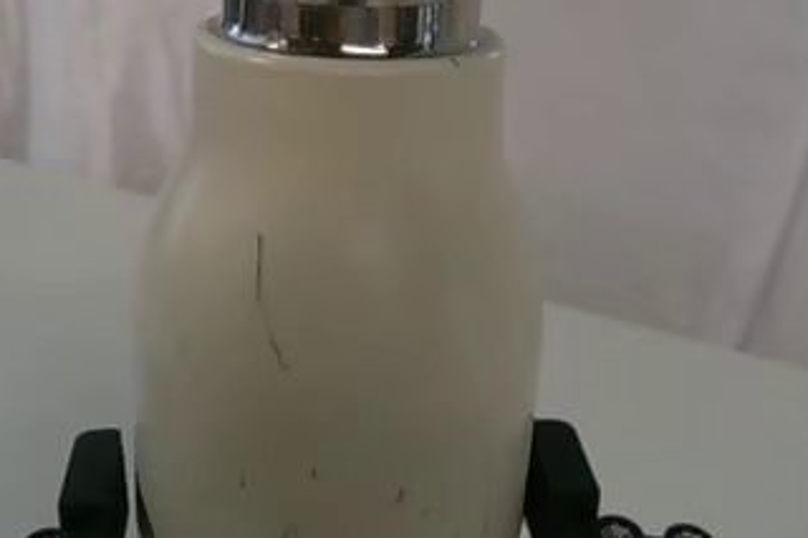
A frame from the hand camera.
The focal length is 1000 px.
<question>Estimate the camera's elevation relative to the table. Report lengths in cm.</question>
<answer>23.2 centimetres</answer>
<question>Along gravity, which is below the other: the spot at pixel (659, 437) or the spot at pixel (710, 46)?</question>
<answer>the spot at pixel (659, 437)</answer>
